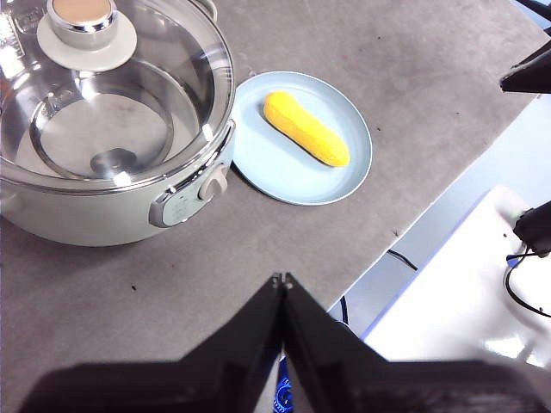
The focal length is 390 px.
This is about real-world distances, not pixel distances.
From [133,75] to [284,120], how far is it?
0.180 metres

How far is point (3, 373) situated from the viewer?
1.115 feet

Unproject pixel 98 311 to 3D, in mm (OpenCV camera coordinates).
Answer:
(-177, 101, 379)

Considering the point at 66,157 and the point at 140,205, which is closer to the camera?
the point at 140,205

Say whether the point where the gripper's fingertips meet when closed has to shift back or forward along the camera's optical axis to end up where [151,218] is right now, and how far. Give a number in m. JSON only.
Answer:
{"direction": "forward", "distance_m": 0.210}

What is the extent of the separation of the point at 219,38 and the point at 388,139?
0.288 metres

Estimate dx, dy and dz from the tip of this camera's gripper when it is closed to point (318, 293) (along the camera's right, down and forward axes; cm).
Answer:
(4.2, 7.2, 30.9)

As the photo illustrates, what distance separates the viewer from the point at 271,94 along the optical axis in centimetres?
49.9

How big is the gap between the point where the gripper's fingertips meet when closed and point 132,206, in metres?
0.220

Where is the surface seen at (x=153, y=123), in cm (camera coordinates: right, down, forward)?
(-14.2, -9.3, 43.4)

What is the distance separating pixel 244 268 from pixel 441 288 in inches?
11.23

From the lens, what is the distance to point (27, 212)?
0.311 m

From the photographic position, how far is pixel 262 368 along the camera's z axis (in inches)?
3.55

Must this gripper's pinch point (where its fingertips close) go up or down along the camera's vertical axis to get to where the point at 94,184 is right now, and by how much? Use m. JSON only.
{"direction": "up", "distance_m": 0.043}

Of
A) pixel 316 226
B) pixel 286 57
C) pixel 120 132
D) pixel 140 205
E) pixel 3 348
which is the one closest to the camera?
pixel 140 205

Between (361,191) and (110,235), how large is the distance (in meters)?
0.309

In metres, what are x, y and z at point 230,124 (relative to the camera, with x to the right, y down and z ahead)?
(-0.048, -0.077, 0.365)

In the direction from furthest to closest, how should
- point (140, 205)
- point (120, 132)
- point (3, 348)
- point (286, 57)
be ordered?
1. point (286, 57)
2. point (120, 132)
3. point (3, 348)
4. point (140, 205)

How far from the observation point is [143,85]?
0.427 metres

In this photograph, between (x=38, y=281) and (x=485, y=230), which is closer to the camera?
(x=38, y=281)

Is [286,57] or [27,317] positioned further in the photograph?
[286,57]

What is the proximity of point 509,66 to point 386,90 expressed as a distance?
275mm

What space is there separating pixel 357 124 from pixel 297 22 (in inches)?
8.13

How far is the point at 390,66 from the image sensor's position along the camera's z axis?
0.624 meters

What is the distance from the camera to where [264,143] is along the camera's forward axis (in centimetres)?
49.9

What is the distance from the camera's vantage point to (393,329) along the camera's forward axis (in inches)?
20.04

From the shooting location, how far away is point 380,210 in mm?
508
